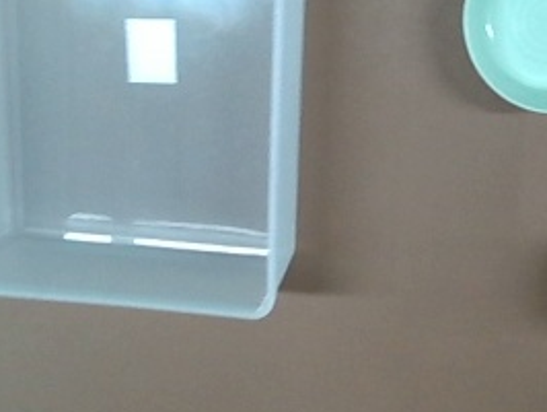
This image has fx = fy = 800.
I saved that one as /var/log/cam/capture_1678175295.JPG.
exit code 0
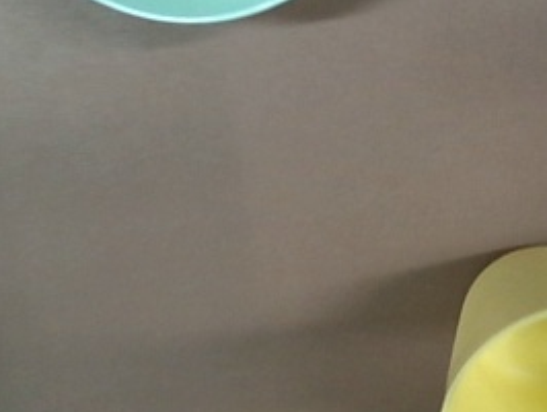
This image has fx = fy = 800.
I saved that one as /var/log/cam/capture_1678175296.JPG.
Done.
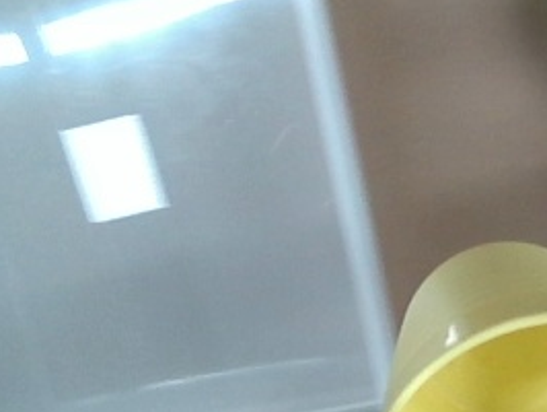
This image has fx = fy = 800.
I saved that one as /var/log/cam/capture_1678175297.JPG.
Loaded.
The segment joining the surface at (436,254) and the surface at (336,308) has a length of 0.056 m.
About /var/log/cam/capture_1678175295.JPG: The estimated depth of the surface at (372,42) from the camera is 0.565 m.
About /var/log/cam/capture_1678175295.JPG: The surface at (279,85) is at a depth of 0.492 m.
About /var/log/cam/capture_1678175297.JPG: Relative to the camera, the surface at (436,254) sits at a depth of 0.381 m.
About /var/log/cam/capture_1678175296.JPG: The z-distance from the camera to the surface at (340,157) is 0.278 m.
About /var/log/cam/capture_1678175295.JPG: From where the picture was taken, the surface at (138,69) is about 0.611 m away.
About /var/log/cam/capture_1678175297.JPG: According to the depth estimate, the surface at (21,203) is 0.404 m from the camera.
